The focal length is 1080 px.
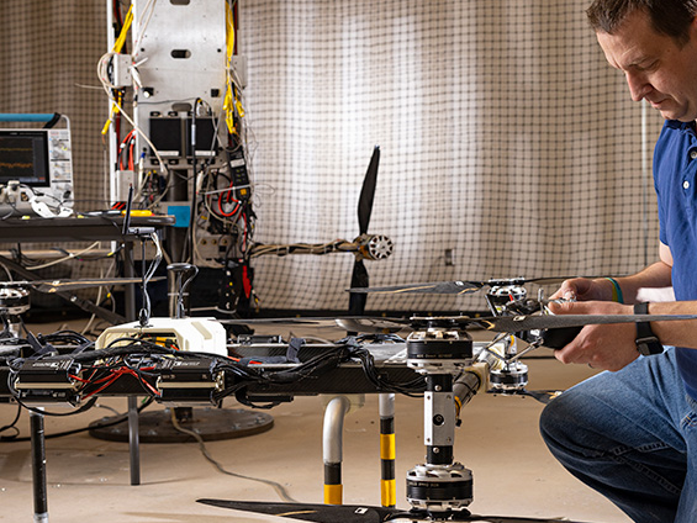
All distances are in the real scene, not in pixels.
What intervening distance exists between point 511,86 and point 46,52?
4.05 metres

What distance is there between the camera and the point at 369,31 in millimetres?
8775

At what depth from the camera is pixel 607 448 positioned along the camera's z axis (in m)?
2.00

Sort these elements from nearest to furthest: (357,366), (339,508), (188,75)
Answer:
(339,508) < (357,366) < (188,75)

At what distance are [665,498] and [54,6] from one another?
8.49m

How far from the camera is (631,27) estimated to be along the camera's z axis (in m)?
1.70

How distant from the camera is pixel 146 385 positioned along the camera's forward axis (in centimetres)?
186

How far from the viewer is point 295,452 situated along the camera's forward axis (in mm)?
3935

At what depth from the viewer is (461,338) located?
1591 millimetres

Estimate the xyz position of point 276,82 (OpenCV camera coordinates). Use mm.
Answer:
(-592, -1489, 8983)

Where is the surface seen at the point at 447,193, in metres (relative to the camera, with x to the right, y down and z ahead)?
(0.78, -0.54, 8.53)

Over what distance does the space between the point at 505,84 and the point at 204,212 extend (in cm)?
430

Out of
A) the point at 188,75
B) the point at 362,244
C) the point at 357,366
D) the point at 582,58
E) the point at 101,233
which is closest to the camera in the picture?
the point at 357,366

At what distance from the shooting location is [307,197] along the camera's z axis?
893 centimetres

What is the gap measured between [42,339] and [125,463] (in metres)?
1.52

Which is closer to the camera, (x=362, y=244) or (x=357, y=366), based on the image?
(x=357, y=366)

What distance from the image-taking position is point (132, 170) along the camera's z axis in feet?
15.4

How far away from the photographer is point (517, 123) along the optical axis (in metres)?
8.43

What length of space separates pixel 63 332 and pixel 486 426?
2250mm

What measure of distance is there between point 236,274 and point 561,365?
2073 millimetres

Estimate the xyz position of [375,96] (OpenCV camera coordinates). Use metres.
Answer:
(0.22, -1.33, 8.73)

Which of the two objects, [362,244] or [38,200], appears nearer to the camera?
[38,200]

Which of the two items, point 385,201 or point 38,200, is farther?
point 385,201
